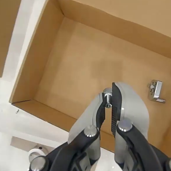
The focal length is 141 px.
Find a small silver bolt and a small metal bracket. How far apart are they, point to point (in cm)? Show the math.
Small silver bolt: pixel (106, 96), depth ~ 12.5 cm
Small metal bracket: pixel (156, 92), depth ~ 27.4 cm
Offset in the image plane ~ 9.9 cm
Depth offset = 27.4 - 12.5 = 14.9 cm
Distance = sqrt(offset in the image plane**2 + depth offset**2) = sqrt(9.9**2 + 14.9**2) = 17.9 cm
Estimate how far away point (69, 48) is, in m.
0.304
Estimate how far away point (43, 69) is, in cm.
30.6
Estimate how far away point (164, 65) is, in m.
0.292
